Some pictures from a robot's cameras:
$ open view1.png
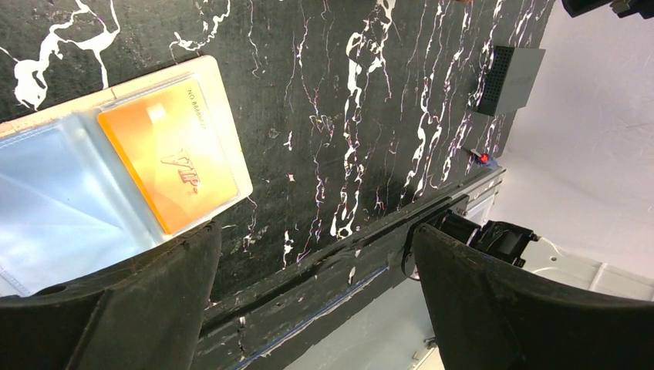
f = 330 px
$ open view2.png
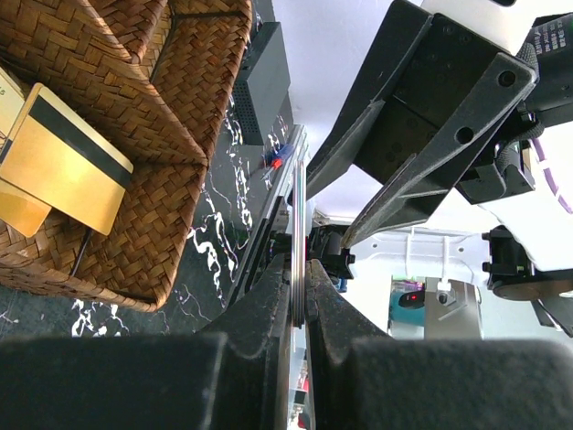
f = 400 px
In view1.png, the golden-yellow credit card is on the left.
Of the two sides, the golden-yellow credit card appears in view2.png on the left.
